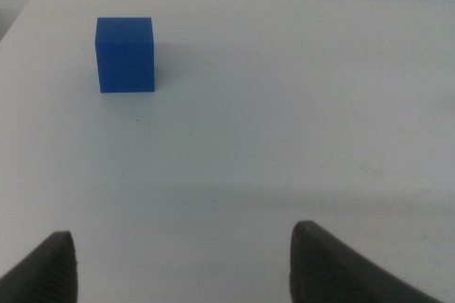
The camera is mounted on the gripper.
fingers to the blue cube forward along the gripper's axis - 27 centimeters
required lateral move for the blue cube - left
